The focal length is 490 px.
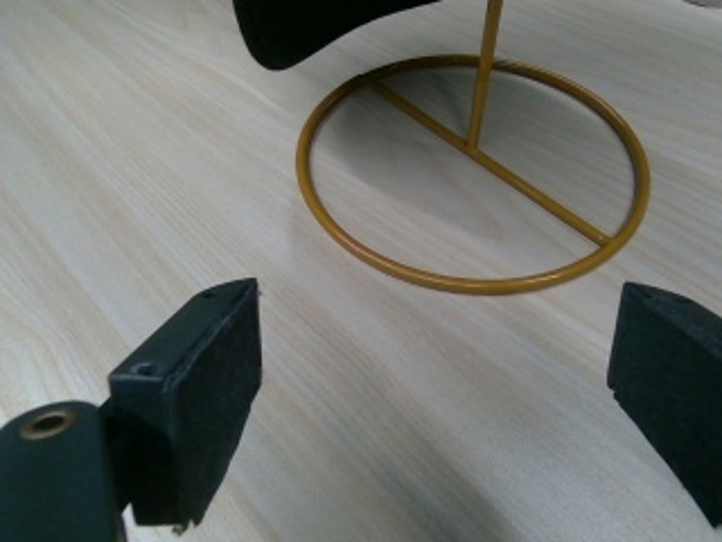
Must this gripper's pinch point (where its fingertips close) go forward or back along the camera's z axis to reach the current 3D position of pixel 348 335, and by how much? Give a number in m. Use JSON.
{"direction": "forward", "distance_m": 0.062}

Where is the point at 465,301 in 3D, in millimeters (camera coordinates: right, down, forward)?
(39, 11, 181)

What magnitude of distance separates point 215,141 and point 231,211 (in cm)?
4.9

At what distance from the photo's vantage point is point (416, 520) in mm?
136

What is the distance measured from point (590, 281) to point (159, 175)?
0.19m

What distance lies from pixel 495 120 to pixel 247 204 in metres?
0.13

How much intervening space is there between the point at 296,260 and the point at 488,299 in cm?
7.5

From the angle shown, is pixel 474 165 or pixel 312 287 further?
pixel 474 165

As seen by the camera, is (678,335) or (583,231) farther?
(583,231)

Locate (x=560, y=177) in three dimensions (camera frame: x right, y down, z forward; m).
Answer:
(0.091, -0.043, 0.218)

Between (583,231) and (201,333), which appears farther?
(583,231)

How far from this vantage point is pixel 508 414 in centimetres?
15.4

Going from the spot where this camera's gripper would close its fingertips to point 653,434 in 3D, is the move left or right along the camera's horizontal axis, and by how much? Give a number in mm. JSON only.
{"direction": "right", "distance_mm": 37}

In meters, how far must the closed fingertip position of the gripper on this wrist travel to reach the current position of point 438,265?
0.08

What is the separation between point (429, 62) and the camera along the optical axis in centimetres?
27.2

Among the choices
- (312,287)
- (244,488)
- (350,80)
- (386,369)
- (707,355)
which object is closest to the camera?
(707,355)

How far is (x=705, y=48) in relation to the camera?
0.28 m

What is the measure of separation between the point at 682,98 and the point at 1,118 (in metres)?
0.35

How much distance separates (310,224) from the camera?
0.20 m

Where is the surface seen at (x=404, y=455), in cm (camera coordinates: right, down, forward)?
(1.3, 5.6, 14.7)

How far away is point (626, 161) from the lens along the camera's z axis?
8.79 inches

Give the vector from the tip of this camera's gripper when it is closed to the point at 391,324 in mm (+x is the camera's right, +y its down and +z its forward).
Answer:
(-4, 12, 64)

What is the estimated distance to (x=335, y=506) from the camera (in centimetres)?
13.9

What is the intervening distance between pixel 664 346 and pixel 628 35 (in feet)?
0.94

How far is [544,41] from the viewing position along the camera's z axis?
28.8 centimetres

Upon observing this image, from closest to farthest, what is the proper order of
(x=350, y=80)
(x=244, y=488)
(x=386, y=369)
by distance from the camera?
(x=244, y=488) → (x=386, y=369) → (x=350, y=80)

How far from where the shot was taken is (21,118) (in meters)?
0.26
